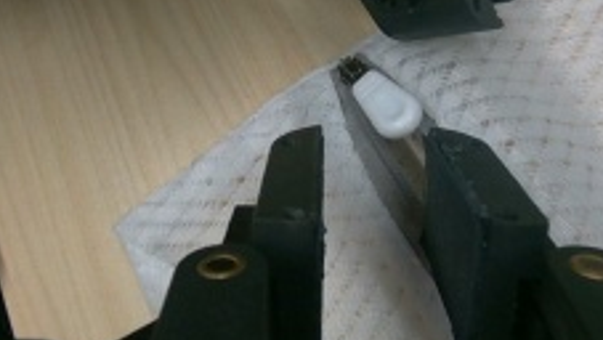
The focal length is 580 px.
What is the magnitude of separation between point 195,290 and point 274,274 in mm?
12

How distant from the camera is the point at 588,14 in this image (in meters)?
0.131

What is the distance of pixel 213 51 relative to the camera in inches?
6.38

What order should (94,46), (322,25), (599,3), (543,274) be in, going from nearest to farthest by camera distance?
(543,274) → (599,3) → (322,25) → (94,46)

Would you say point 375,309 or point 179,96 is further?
point 179,96

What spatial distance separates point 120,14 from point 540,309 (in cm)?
15.1

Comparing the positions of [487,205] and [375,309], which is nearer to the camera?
[487,205]

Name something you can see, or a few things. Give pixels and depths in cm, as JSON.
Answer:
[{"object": "zipper track", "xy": [389, 173], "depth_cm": 12.4}]

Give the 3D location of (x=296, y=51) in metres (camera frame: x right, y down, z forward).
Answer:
(-0.001, -0.032, 0.154)

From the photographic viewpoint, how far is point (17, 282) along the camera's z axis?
16.3cm

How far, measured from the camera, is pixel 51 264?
0.530 feet

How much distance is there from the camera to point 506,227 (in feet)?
0.216

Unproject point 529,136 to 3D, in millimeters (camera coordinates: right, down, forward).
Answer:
(52, -8, 129)

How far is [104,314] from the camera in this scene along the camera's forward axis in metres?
0.153

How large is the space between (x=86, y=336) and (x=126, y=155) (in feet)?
0.158

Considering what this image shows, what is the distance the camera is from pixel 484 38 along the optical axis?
0.449 feet

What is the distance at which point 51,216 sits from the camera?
0.165 metres
